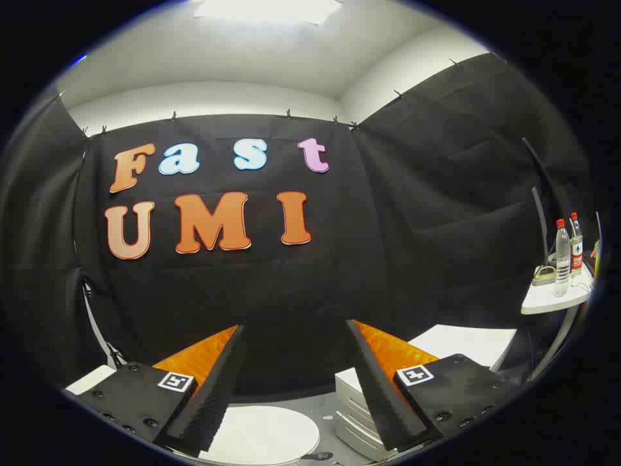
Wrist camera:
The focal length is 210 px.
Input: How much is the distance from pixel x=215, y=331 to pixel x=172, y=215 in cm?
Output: About 75.8 cm
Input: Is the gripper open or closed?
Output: Open
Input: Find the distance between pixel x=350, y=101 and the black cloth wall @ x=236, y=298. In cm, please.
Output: About 314.6 cm
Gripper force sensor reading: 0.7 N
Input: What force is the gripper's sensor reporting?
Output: The gripper's force sensor reports 0.7 N.
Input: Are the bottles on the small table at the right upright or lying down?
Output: Upright
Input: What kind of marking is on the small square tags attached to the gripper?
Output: A black-and-white marker pattern
